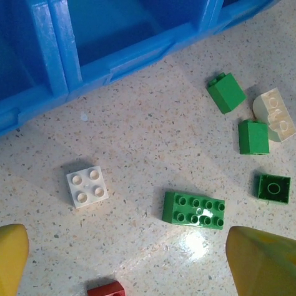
With respect to the gripper, is the white brick at pixel (87, 185) located on the left or on the right?
Left.
5.6 centimetres forward along the gripper axis — would that still leave it short of the white brick at pixel (87, 185)? Write 1 for yes and 0 for no.
1
